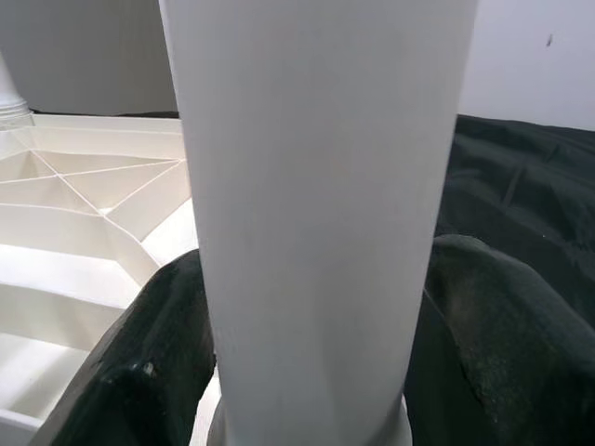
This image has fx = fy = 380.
Question: Can you tell how far the point at (258, 312) is from the camera (centimetres)? Roughly is fine. Number only.
Answer: 6

Question: How far is the point at (216, 239) from me, looking through this camera (centimetres)? Roughly is fine. Number only.
Answer: 6

Question: How much distance separates the camera from the point at (542, 189) (centimetres)? Roughly is fine. Number only.
Answer: 28

Question: At what distance from the camera does the point at (508, 219) appear (centimetres)? Roughly is fine. Number only.
Answer: 25

Question: What distance is the point at (235, 373) from the camera at (centimetres)? Roughly is fine. Number only.
Answer: 7

